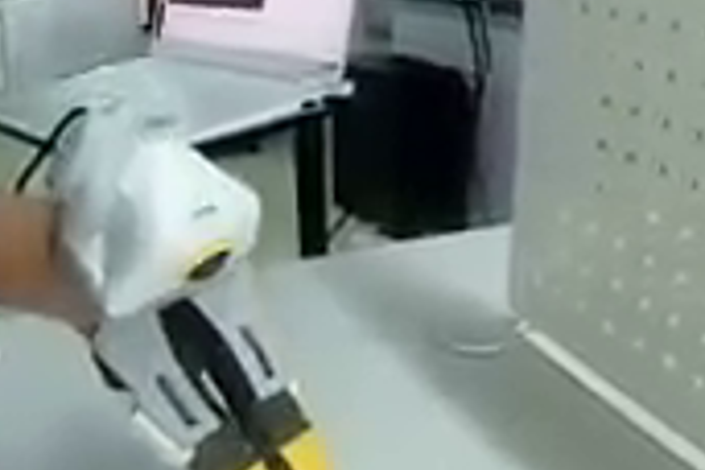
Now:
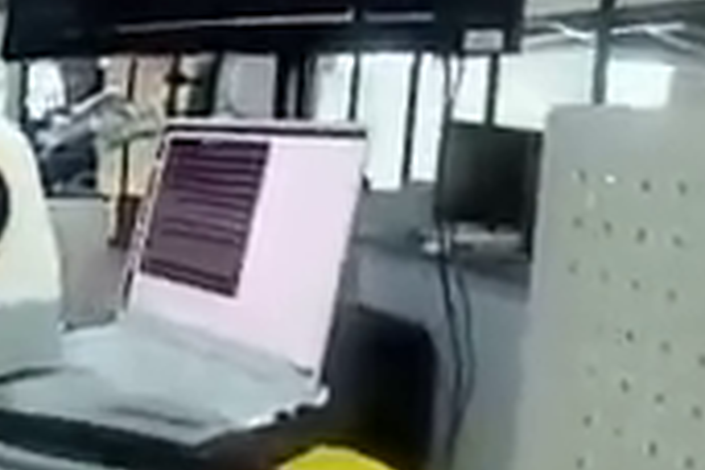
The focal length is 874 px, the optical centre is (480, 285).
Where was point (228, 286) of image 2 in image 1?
[255, 1]
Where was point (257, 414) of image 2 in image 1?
[287, 105]
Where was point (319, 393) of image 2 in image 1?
[344, 86]
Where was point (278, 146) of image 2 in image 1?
out of view
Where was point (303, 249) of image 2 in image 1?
out of view
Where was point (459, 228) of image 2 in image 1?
out of view
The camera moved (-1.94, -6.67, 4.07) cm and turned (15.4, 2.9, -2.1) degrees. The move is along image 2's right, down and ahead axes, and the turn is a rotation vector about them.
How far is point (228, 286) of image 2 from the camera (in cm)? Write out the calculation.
Same point in image 1: (255, 1)
Lens distortion: too large to triangulate
Depth by eye ≈ 83.4 cm
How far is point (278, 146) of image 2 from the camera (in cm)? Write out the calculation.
Same point in image 1: out of view, so can't triangulate
Depth by eye ≈ 82.7 cm
